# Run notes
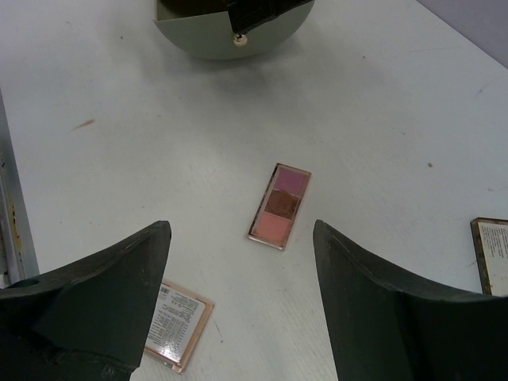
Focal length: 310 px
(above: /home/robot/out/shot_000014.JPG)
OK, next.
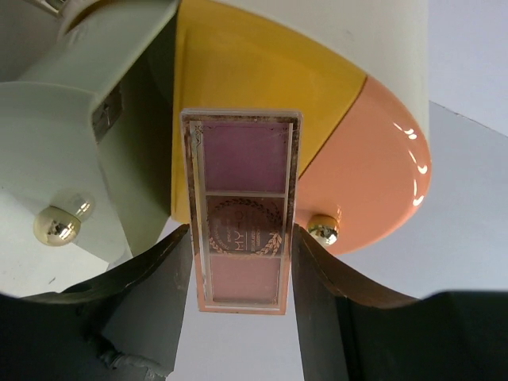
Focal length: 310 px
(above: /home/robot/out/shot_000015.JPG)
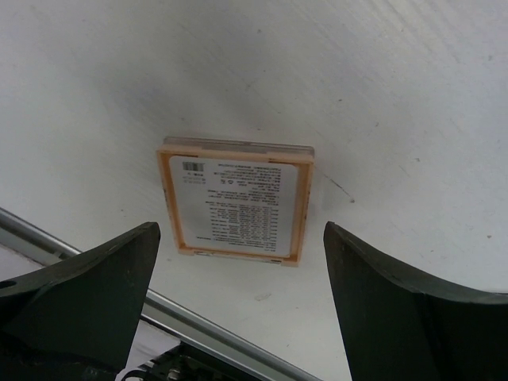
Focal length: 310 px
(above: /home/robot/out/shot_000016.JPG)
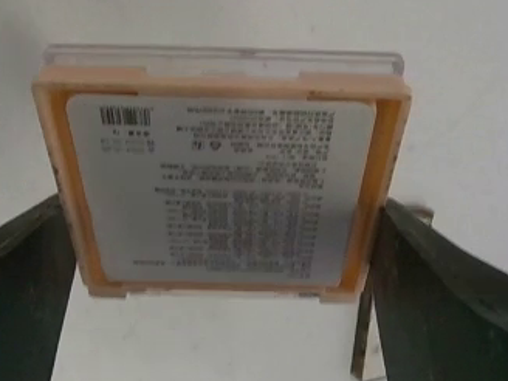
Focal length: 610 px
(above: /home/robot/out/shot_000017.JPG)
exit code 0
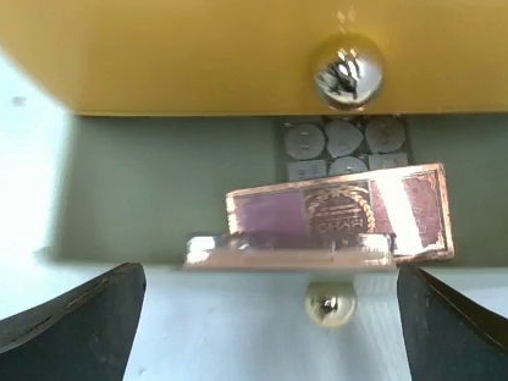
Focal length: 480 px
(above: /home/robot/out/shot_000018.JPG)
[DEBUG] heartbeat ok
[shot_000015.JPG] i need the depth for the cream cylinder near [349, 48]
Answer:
around 122 mm
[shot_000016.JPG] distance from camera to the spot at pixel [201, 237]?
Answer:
around 170 mm
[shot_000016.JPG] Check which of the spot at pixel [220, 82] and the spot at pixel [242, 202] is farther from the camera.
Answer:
the spot at pixel [242, 202]
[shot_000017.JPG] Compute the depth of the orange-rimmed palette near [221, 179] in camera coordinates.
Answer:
around 124 mm
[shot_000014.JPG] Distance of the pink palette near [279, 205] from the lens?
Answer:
around 374 mm
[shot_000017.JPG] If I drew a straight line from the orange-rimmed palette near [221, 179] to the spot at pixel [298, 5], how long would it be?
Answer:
around 266 mm
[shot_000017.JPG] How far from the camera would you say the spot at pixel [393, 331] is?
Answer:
around 125 mm
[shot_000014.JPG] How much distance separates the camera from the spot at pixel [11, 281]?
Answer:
around 349 mm
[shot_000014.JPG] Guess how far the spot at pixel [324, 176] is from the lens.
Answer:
around 395 mm
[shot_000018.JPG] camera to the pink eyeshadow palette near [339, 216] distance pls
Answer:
around 211 mm
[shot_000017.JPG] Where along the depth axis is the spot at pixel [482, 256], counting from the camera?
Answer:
around 512 mm
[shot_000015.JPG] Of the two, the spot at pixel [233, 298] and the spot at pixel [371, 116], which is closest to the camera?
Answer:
the spot at pixel [371, 116]
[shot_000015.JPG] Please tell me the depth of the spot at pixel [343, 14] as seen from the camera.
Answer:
around 126 mm
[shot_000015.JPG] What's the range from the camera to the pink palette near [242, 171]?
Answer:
around 125 mm
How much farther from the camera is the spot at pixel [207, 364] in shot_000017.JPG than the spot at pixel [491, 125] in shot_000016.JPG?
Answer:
274 mm
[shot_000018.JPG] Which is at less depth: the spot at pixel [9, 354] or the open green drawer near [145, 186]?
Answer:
the spot at pixel [9, 354]
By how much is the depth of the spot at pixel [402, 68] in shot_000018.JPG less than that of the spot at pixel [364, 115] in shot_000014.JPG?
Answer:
289 mm
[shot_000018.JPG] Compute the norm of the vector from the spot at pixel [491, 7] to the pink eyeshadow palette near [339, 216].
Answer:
around 108 mm
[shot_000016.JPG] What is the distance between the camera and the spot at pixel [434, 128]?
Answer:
around 125 mm
